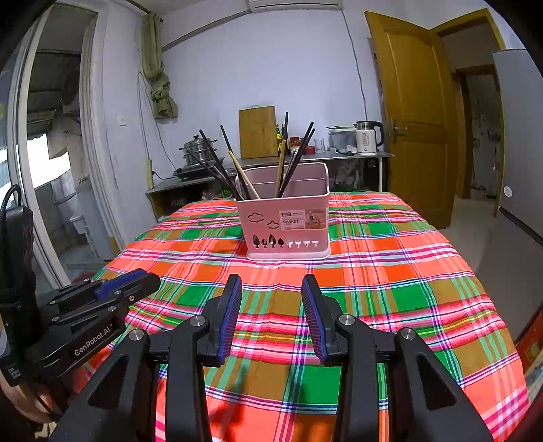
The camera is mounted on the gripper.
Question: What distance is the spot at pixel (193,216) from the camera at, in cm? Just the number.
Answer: 59.7

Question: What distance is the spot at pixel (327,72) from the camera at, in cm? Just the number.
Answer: 138.6

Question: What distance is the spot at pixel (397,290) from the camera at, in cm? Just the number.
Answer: 23.2

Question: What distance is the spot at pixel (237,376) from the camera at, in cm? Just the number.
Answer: 17.0

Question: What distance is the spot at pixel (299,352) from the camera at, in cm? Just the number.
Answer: 18.9

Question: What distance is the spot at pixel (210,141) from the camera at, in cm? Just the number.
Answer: 146.7

